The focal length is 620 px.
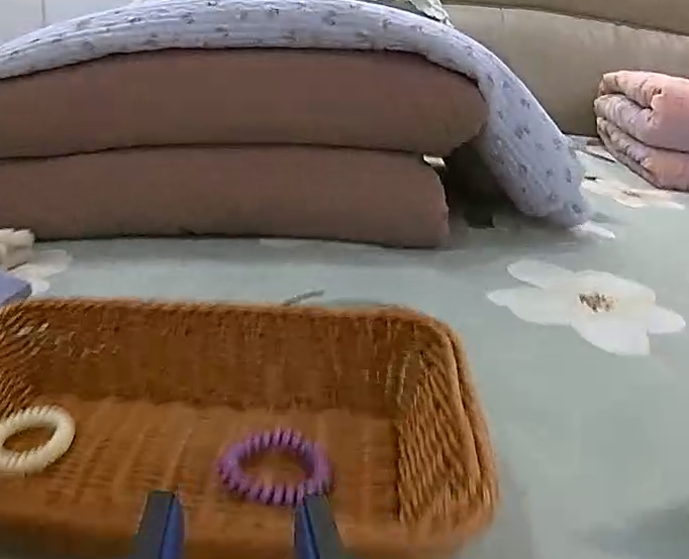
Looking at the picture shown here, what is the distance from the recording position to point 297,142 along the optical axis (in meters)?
0.68

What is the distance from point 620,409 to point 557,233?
0.41 m

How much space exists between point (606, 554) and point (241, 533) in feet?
0.61

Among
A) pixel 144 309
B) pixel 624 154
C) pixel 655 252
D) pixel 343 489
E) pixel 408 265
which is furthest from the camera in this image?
pixel 624 154

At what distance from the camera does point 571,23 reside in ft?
5.11

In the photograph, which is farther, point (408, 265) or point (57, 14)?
point (57, 14)

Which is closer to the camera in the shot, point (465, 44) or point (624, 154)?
point (465, 44)

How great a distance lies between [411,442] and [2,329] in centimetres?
25.7

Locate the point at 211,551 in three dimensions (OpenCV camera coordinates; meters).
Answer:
(-0.048, 0.101, 0.211)

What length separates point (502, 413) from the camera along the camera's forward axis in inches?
14.98

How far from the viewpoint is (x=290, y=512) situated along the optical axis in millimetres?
261

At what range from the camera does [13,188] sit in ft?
2.23

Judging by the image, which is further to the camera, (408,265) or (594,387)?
(408,265)

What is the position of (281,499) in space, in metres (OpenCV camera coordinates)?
(-0.027, 0.099, 0.265)

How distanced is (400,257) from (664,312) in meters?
0.28

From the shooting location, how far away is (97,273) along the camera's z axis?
59.2 cm

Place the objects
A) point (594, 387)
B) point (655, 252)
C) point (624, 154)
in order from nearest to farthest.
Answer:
point (594, 387) → point (655, 252) → point (624, 154)

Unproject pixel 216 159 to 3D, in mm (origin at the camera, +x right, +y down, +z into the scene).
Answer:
(-139, -135, 673)

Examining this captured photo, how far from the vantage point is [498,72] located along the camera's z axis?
2.181 ft

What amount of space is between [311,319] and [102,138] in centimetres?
44.2

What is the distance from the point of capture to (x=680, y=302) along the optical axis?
0.57 m

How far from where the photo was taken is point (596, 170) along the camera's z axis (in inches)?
47.63

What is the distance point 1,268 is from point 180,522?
0.57 metres
